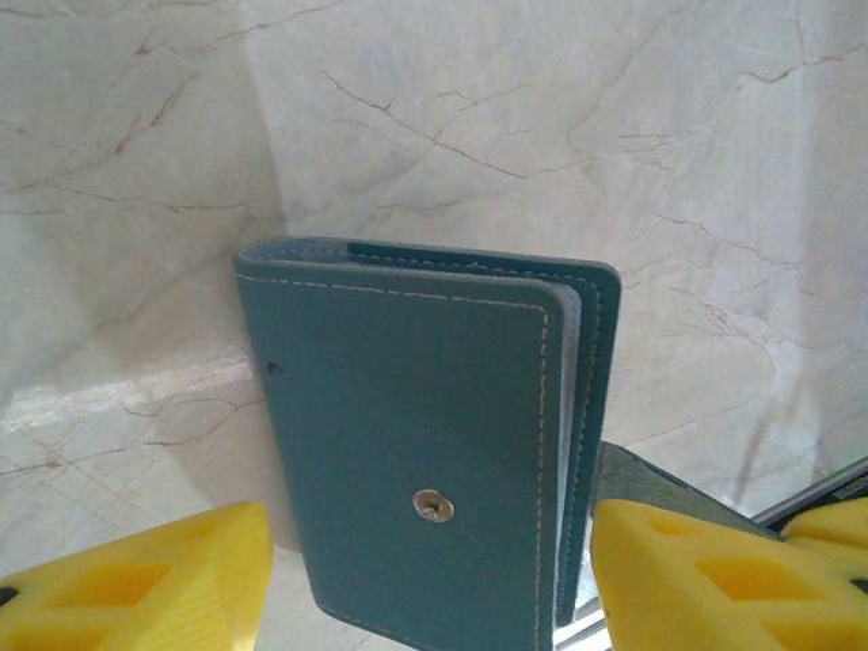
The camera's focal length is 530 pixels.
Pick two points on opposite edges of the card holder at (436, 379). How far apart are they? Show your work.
Physical span ≈ 7.0 cm
Opposite edges: (276, 434), (593, 464)
Span in the image = √((593 - 276)² + (464 - 434)²) = 318 px
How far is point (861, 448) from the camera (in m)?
0.362
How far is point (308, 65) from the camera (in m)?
0.111
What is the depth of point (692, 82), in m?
0.164
